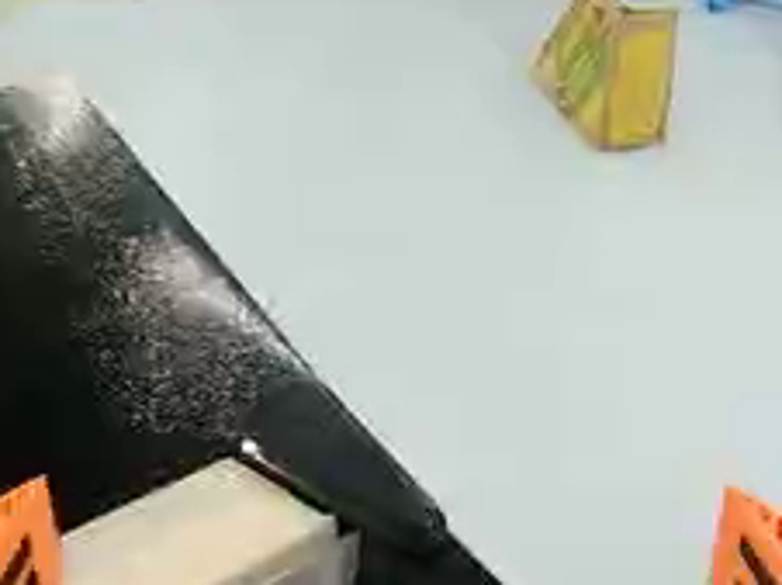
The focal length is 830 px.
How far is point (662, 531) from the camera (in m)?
1.311
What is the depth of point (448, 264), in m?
1.729
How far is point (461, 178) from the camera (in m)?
1.965
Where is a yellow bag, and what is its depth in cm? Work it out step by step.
Pixel: (603, 67)
Opposite edges: (585, 138), (631, 7)
Apparent size = √((631 − 585)² + (138 − 7)²) = 139 px
Real size ≈ 32.5 cm
Distance = focal length × real size / apparent size = 830 × 32.5 / 139 = 194.1 cm
